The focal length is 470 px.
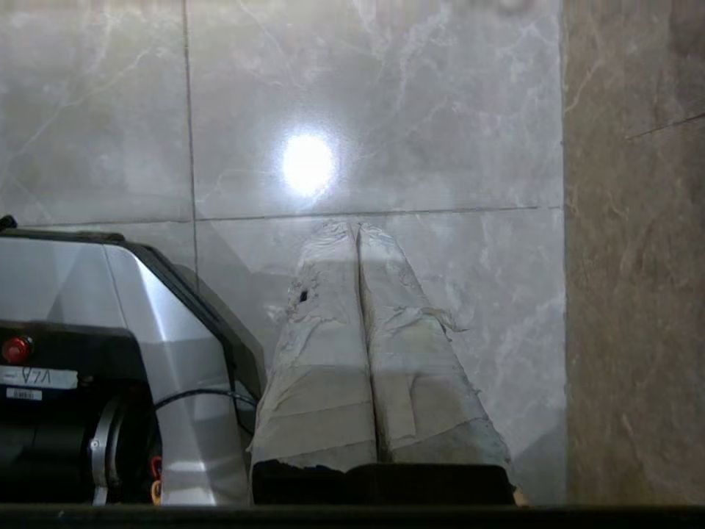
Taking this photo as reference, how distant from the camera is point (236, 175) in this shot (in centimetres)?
72.2

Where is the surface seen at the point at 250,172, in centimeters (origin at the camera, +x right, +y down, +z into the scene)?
(-15.8, -14.3, 72.3)

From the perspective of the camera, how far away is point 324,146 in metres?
0.729

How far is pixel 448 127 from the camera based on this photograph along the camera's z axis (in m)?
0.740

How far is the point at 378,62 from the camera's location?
0.728m

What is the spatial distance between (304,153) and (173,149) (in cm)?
20.3

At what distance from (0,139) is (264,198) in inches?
16.74

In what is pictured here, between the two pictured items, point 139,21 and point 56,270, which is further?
point 139,21

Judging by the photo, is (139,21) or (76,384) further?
(139,21)

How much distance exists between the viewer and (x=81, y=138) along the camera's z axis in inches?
27.58

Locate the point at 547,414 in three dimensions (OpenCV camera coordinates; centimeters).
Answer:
(31.1, 23.9, 78.0)

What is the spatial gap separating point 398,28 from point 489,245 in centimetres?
36.2

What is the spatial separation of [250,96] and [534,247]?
49.7 centimetres

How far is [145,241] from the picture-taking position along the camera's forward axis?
2.372 ft

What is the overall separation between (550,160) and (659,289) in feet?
0.871

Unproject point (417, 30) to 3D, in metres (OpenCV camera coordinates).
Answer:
(0.098, -0.357, 0.730)

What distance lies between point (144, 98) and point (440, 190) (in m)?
0.479

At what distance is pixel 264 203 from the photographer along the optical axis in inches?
28.64

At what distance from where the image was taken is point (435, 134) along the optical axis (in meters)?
0.740

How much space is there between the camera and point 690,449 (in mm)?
538

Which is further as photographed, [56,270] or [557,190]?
[557,190]
